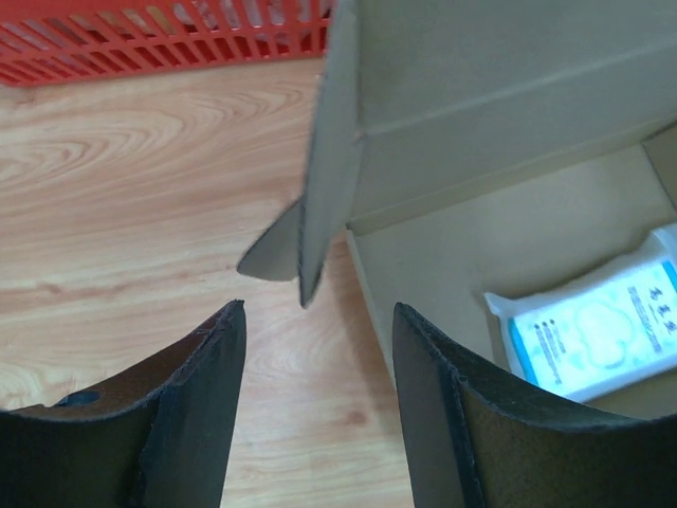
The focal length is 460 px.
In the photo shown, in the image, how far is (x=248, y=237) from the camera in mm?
373

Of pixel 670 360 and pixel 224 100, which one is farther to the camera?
pixel 224 100

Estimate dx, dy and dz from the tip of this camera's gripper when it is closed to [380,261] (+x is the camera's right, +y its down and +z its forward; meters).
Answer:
(0.040, -0.012, 0.221)

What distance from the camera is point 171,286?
37.0 centimetres

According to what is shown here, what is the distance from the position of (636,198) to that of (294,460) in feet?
1.129

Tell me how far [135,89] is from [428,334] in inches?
14.52

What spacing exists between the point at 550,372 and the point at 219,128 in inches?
12.42

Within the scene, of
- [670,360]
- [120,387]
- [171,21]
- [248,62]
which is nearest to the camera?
[120,387]

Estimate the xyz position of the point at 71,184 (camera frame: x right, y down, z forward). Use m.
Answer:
(-0.226, -0.059, 0.377)

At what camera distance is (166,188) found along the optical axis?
376 mm

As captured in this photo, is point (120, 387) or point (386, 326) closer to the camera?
point (120, 387)

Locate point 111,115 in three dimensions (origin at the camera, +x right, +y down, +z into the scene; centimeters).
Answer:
(-19.3, -11.7, 38.0)

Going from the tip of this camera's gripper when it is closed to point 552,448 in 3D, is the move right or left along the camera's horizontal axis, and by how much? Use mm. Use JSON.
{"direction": "right", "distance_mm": 29}

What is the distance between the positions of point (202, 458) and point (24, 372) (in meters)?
0.363

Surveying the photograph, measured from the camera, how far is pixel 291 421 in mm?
361

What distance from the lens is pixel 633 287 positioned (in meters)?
0.328

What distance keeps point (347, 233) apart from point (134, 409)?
0.938ft

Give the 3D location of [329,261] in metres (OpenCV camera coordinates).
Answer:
(-0.008, 0.006, 0.370)

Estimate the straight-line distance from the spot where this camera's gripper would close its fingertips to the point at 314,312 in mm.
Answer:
221

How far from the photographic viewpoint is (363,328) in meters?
0.366

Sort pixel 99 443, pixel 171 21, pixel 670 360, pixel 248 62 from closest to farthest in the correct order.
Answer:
pixel 99 443 < pixel 171 21 < pixel 670 360 < pixel 248 62

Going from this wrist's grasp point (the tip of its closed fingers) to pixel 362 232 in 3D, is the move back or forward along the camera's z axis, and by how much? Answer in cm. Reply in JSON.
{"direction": "forward", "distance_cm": 21.6}

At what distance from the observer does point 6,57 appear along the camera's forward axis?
31.5 centimetres

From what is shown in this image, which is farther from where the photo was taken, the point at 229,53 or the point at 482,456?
the point at 229,53

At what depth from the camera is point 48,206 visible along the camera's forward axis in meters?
0.375

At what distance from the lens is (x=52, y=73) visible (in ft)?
1.144

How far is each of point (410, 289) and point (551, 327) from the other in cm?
10.4
